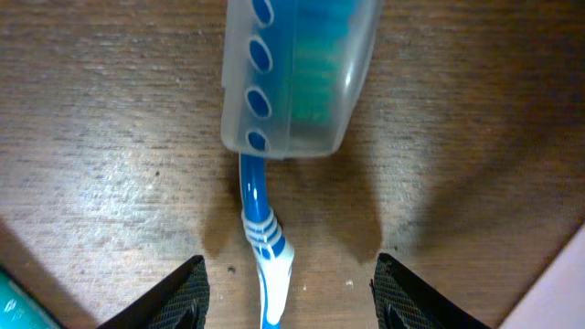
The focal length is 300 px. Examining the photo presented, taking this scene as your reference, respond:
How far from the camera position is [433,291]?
69 mm

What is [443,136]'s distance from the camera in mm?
71

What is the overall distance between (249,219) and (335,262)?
4.1 centimetres

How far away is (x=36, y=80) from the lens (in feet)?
0.21

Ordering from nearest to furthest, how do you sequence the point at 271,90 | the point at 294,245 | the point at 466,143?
1. the point at 271,90
2. the point at 466,143
3. the point at 294,245

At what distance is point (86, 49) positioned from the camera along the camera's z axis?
6.0 cm

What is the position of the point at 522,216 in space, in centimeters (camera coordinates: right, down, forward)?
(6.8, 1.5, 8.7)

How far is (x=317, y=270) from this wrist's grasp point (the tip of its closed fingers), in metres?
0.01

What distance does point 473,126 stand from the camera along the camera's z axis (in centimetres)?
7.0

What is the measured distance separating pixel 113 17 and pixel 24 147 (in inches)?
1.74

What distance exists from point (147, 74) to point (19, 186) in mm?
54

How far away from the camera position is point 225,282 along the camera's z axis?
107 millimetres

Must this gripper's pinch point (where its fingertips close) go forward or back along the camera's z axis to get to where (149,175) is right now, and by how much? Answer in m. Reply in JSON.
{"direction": "back", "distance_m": 0.017}

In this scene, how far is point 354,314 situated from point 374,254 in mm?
39

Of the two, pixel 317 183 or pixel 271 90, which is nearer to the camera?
pixel 271 90

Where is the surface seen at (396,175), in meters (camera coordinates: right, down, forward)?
(0.027, 0.003, 0.078)

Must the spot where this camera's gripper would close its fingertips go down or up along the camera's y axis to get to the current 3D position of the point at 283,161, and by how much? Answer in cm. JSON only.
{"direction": "up", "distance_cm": 3.5}

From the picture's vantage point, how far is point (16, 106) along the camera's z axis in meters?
0.07

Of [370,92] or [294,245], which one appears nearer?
[370,92]

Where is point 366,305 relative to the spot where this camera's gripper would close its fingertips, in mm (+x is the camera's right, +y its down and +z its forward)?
(30, 22, 21)

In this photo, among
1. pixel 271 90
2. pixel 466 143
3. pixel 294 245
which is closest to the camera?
pixel 271 90

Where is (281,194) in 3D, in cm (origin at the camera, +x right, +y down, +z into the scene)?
(-0.3, 0.8, 8.2)

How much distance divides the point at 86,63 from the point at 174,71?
1.8cm

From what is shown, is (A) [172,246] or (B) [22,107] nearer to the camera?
(B) [22,107]

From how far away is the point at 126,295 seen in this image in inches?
4.44

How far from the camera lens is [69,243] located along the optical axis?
0.311 ft

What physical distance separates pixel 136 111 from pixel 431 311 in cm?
7.7
